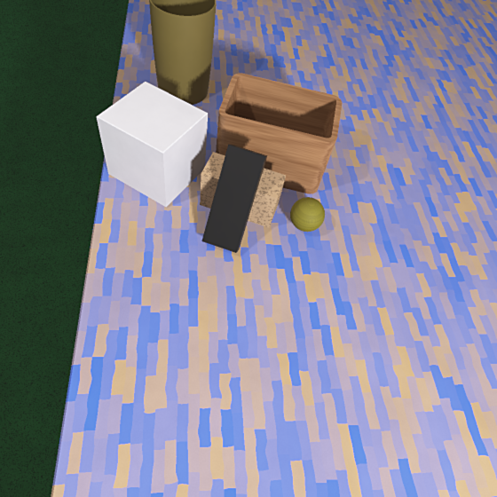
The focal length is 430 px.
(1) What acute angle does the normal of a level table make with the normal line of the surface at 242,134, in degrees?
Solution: approx. 90 deg
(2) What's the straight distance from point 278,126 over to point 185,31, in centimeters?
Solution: approx. 17 centimetres
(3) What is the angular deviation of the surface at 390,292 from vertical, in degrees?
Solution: approx. 90 deg
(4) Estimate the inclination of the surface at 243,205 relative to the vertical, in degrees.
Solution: approx. 39 deg
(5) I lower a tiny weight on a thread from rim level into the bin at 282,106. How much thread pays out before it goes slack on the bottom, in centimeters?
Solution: approx. 8 centimetres
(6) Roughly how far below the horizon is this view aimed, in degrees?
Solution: approx. 55 deg
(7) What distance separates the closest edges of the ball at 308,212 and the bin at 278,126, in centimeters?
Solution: approx. 3 centimetres
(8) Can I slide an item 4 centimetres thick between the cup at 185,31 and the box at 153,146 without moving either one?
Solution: yes
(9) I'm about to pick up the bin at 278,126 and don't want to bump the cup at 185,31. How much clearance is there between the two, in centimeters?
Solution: approx. 6 centimetres
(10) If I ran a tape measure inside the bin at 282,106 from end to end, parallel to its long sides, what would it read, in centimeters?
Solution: approx. 12 centimetres
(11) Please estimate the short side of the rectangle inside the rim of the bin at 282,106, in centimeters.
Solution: approx. 7 centimetres
